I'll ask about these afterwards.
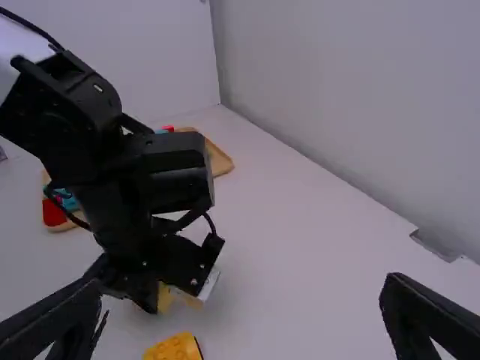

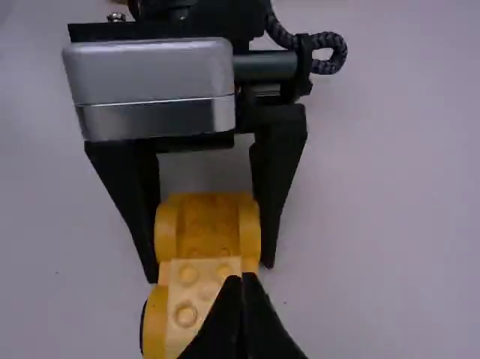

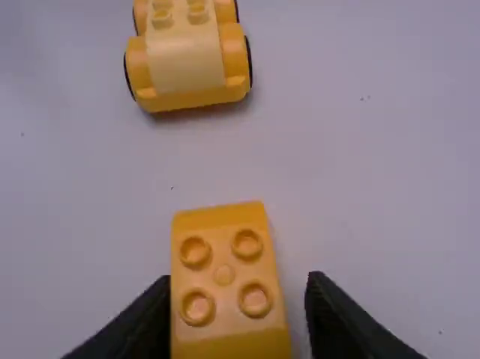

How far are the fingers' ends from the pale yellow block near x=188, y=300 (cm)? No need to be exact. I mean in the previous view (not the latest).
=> The gap is 5cm.
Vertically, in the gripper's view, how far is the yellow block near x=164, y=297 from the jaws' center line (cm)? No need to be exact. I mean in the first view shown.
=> About 21cm down.
